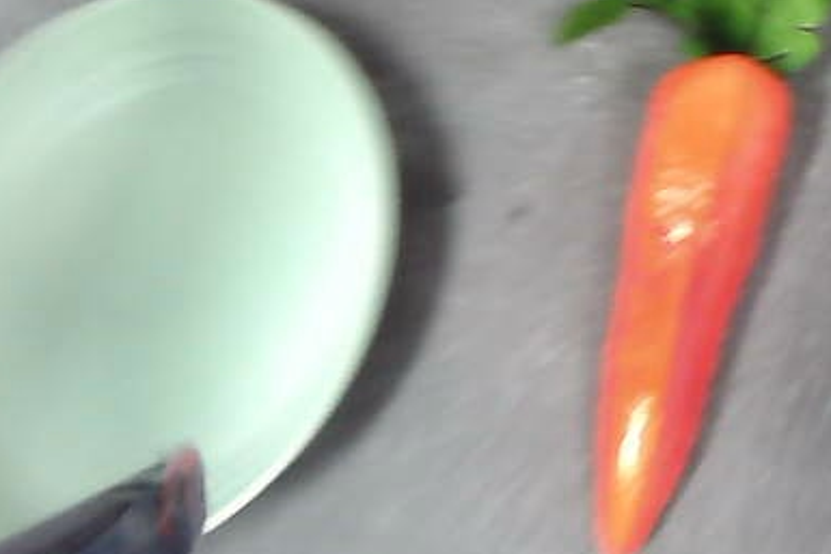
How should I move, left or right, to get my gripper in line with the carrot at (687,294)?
Right
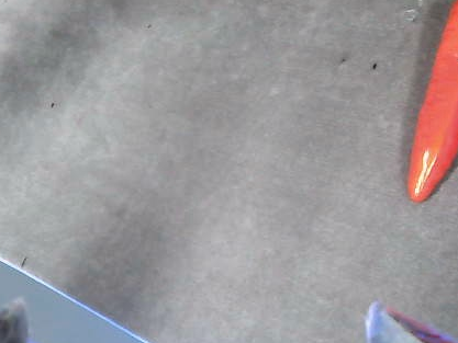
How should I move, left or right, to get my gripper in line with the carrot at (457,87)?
Right
